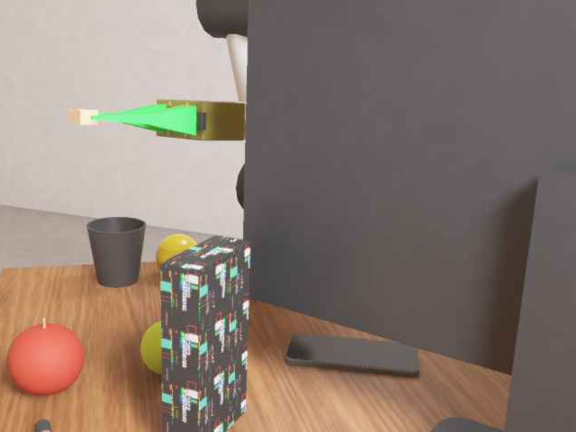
range to the box @ 204,336: 595 mm.
est. distance the phone @ 352,355 to the cup @ 117,249: 375 mm.
viewer distance to the block @ 82,116: 699 mm.
farther from camera (the phone @ 352,355 vs the spot at pixel 564,431): The phone @ 352,355.
viewer distance to the cup @ 117,249: 980 mm.
the box @ 204,336 → the block @ 82,116 length: 264 mm.
the spot at pixel 296,319 distance from viewpoint: 920 mm.
